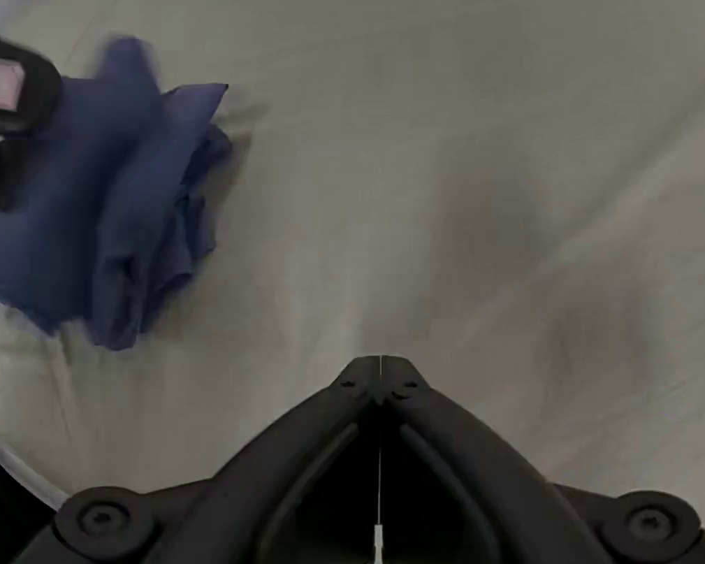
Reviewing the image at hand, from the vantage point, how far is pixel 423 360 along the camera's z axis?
166 mm

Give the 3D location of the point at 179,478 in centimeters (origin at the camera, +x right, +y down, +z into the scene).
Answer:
(-8.0, 9.5, 16.5)

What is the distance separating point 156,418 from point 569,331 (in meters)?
0.19

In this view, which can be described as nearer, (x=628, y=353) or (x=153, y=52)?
(x=628, y=353)

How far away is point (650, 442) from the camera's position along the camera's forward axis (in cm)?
13.0

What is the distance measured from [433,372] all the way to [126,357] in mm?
157

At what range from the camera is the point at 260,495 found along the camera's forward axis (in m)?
0.06

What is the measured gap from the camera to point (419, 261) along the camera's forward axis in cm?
18.1

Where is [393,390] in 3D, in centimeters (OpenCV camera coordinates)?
(0.9, 2.5, 9.1)

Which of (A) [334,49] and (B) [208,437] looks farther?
(A) [334,49]

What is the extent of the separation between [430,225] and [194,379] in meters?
0.14

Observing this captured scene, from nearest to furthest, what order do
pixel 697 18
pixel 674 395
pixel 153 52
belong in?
pixel 674 395, pixel 697 18, pixel 153 52

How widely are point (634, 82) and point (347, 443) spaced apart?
0.26 metres

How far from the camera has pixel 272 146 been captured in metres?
0.22

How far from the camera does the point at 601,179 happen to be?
0.17 m

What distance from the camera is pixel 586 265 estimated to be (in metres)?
0.16

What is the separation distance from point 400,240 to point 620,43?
21.3 centimetres

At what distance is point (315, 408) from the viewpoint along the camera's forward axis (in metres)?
0.09

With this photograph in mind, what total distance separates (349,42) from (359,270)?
0.570 ft

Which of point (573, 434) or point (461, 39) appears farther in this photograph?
point (461, 39)

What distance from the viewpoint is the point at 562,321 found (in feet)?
0.51

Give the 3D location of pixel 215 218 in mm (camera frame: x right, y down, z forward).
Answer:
(-77, -33, 214)

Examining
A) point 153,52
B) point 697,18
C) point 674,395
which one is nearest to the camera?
point 674,395
